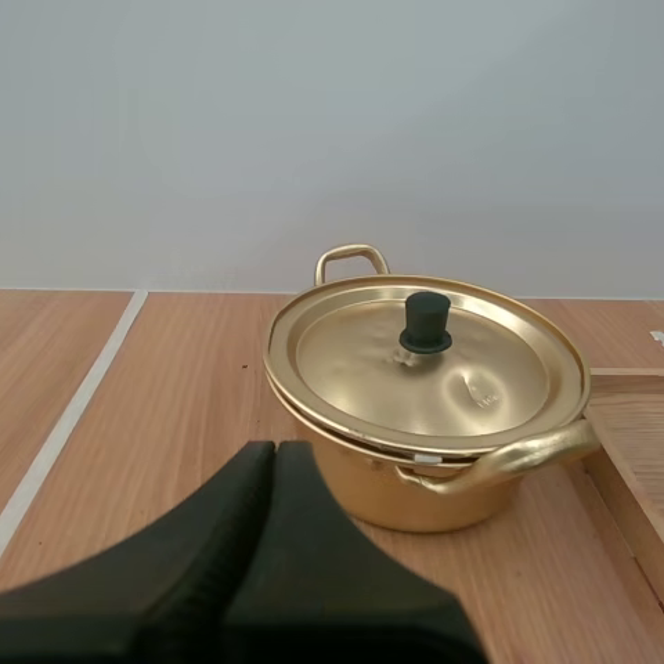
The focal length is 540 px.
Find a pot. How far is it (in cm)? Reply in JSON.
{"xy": [430, 472], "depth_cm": 22.6}
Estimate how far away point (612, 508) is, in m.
0.29
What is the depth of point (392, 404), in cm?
25.1
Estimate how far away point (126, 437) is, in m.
0.33
